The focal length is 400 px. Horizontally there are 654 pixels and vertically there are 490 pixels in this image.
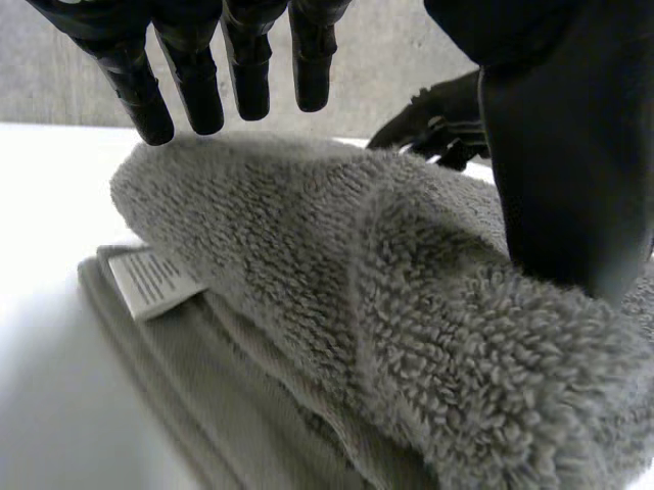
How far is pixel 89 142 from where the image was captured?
49.3 cm

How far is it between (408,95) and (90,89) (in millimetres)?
627

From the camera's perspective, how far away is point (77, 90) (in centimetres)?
55.3

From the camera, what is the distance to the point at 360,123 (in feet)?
2.795

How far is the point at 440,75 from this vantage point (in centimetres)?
93.1

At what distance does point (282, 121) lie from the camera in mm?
748

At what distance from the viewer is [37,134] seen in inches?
19.25

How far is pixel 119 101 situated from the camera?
0.587m

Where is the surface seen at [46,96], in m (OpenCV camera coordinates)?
(-0.380, -0.206, 0.537)

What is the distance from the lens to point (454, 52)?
3.029 ft

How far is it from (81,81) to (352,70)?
0.472m

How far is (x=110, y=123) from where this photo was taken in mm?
590

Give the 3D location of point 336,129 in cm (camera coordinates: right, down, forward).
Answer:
(1.8, -24.5, 82.3)

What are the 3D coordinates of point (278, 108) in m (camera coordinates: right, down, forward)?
(-0.091, -0.256, 0.733)
